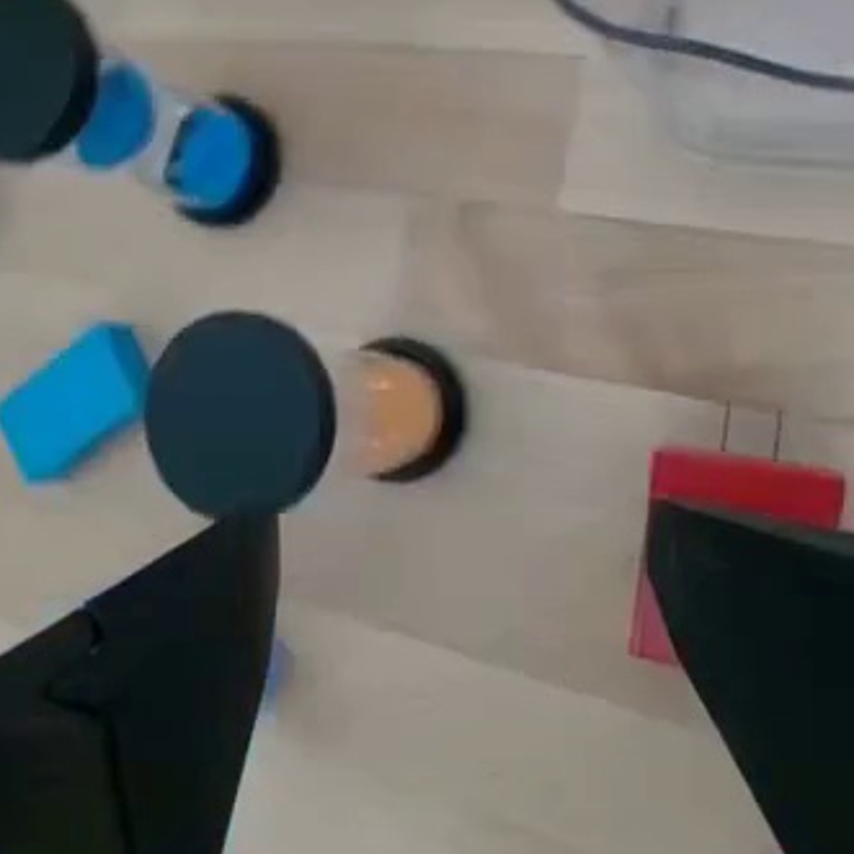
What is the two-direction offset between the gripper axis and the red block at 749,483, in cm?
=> 7.6 cm right, 3.7 cm down.
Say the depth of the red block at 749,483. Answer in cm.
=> ~20.7 cm.
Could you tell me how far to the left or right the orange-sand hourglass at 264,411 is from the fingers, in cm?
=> 3.9 cm left.
